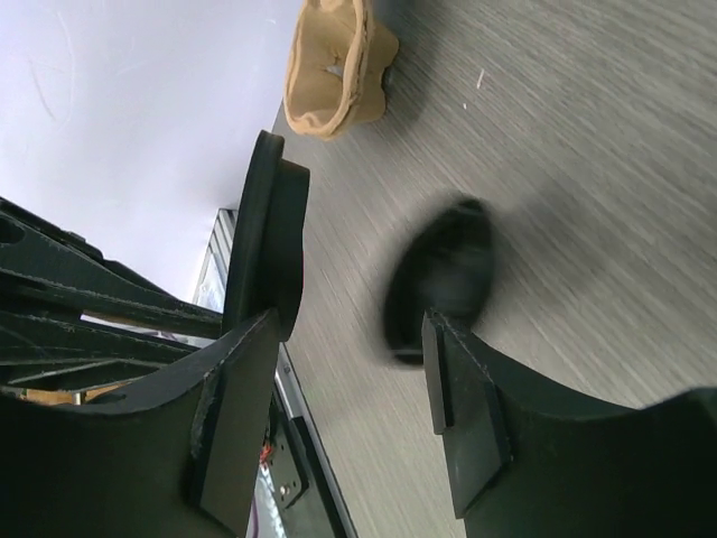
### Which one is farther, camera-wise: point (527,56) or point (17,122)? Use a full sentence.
From the camera's viewpoint, the farther of point (527,56) and point (17,122) is point (17,122).

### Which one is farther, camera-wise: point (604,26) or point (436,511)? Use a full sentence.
From the camera's viewpoint, the farther of point (604,26) and point (436,511) is point (436,511).

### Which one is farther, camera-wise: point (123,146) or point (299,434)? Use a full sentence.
From the camera's viewpoint, the farther of point (123,146) and point (299,434) is point (123,146).

